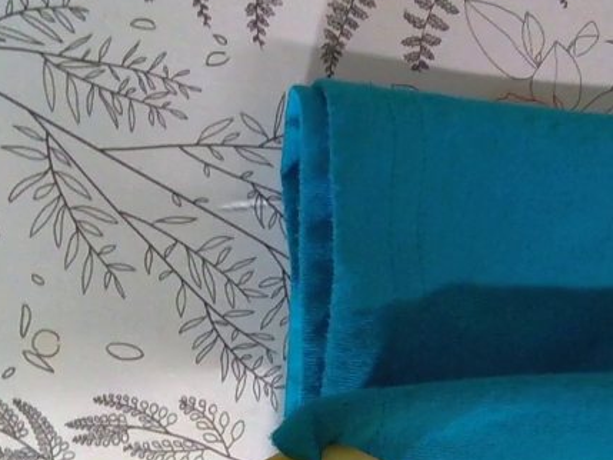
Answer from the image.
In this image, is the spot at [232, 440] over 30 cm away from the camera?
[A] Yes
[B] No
B
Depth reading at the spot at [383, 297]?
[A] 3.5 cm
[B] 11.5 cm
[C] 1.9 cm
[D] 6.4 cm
B
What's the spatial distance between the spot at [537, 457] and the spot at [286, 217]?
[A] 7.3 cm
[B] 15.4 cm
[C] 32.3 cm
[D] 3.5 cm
A
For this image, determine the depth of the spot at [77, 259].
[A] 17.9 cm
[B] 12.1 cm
B
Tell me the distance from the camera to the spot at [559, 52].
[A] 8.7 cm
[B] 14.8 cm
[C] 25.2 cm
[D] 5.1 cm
B
